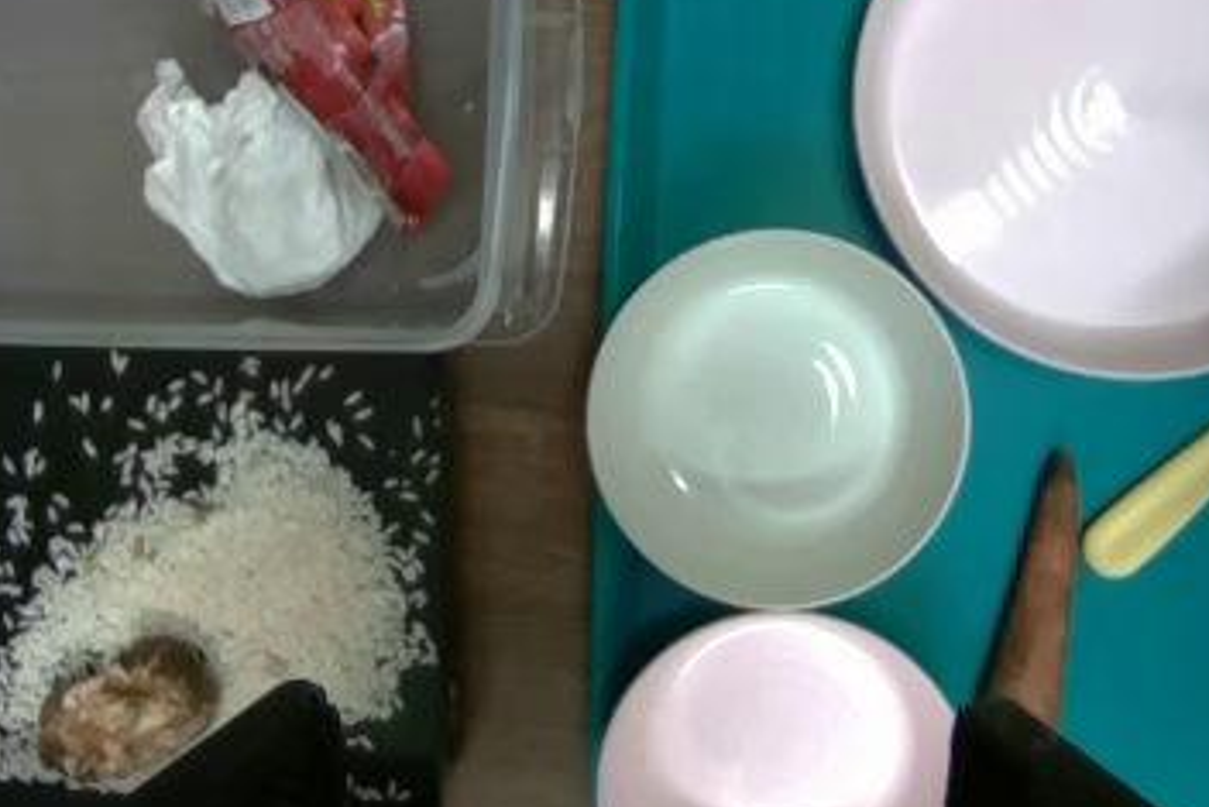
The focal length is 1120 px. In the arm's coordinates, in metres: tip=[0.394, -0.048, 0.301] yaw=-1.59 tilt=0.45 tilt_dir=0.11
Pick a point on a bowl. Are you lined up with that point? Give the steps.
Bowl: pixel (777, 417)
Spot straight below the gripper: (695, 435)
Gap right in the image ≈ 0.029 m
Gap up in the image ≈ 0.007 m
Image right, in the arm's axes = (cos(yaw), sin(yaw)) = (cos(-1.59), sin(-1.59)) = (-0.019, -1.000)
Image up, in the arm's axes = (-sin(yaw), cos(yaw)) = (1.000, -0.019)
Move = gap right × image right + gap up × image up = 0.029 × (-0.019, -1.000) + 0.007 × (1.000, -0.019) = (0.006, -0.029) m
New position = tip + move = (0.394, -0.048) + (0.006, -0.029) = (0.400, -0.077) m
Length of the move = √(0.006² + (-0.029)²) = 0.030 m
Lined up (within 0.02 m)? 0.030 ≥ 0.02, so no
